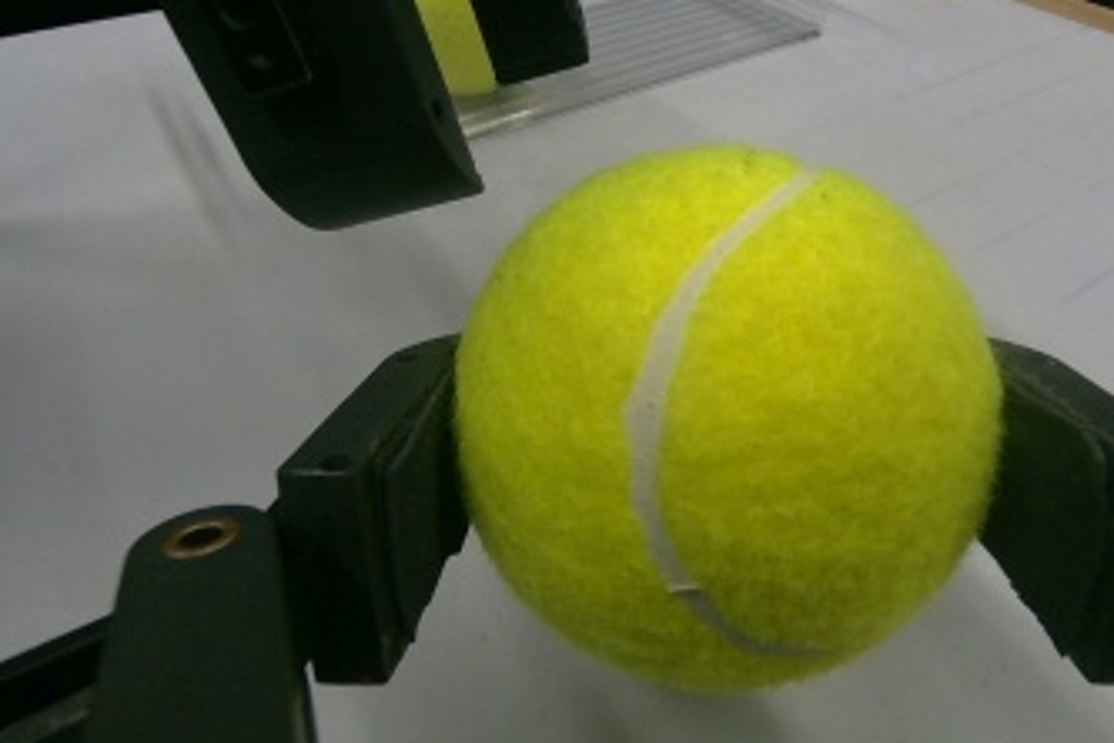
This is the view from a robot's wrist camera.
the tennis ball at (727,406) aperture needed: 1.9 inches.
